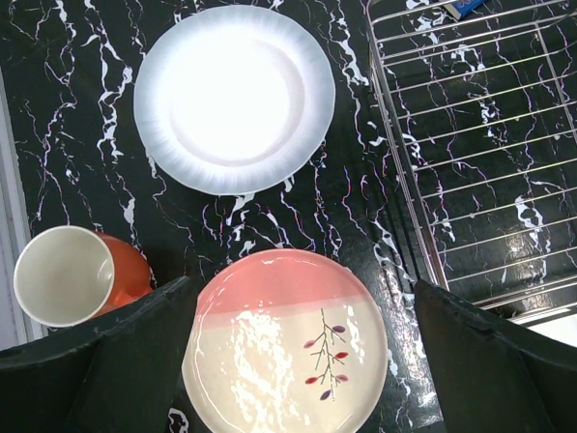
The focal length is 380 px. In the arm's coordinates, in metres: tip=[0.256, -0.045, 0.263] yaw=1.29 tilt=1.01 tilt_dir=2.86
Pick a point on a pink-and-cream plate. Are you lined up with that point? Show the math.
Pink-and-cream plate: pixel (284, 365)
Spot straight below the gripper: (307, 286)
Gap right in the picture: about -0.022 m
Gap up in the picture: about -0.081 m
Picture right, in the arm's axes = (cos(yaw), sin(yaw)) = (cos(1.29), sin(1.29)) = (0.277, 0.961)
Picture up, in the arm's axes = (-sin(yaw), cos(yaw)) = (-0.961, 0.277)
Move = gap right * picture right + gap up * picture up = -0.022 * (0.277, 0.961) + (-0.081) * (-0.961, 0.277) = (0.072, -0.044) m
New position = tip + move = (0.256, -0.045) + (0.072, -0.044) = (0.328, -0.089) m
Length of the move = sqrt(0.072^2 + (-0.044)^2) = 0.084 m
Lined up (within 0.02 m)? 0.084 >= 0.02, so no
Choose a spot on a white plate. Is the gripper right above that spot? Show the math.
White plate: pixel (235, 100)
Spot straight below the gripper: (307, 286)
Gap right in the picture: about -0.081 m
Gap up in the picture: about 0.202 m
Picture right, in the arm's axes = (cos(yaw), sin(yaw)) = (cos(1.29), sin(1.29)) = (0.277, 0.961)
Picture up, in the arm's axes = (-sin(yaw), cos(yaw)) = (-0.961, 0.277)
Move = gap right * picture right + gap up * picture up = -0.081 * (0.277, 0.961) + 0.202 * (-0.961, 0.277) = (-0.217, -0.022) m
New position = tip + move = (0.256, -0.045) + (-0.217, -0.022) = (0.039, -0.067) m
Length of the move = sqrt((-0.217)^2 + (-0.022)^2) = 0.218 m
Lined up (within 0.02 m)? 0.218 >= 0.02, so no
